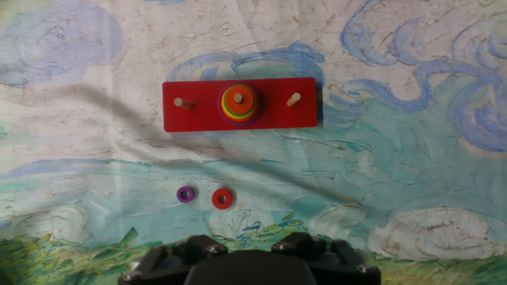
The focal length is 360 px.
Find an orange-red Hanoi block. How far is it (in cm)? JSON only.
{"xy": [234, 104], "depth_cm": 38.1}
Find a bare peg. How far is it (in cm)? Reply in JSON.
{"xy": [296, 96], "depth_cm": 36.5}
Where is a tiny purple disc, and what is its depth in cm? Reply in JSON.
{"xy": [185, 189], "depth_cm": 42.3}
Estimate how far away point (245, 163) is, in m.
0.426
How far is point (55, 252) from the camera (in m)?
0.422
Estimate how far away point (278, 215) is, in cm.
42.6
